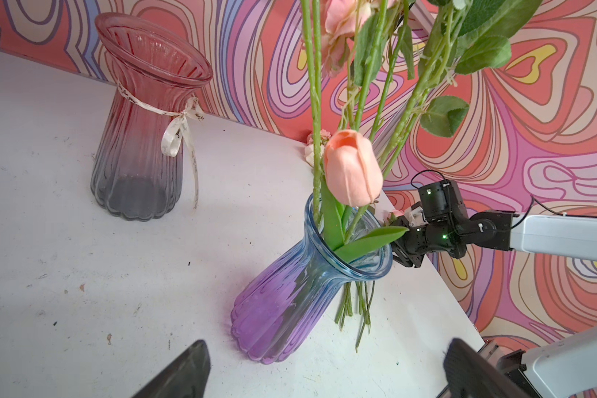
Operator: To crop the red-to-grey vase seen at (145, 125) out of this picture while leaving the peach tulip seen at (352, 167) in, which edge, right or left, should the crop come from?
Robot: Left
Operator: Which side of the red-to-grey vase seen at (145, 125) needs a block so the peach tulip seen at (352, 167) can't slide sideways into it, right or left, from the camera's view?
Robot: Right
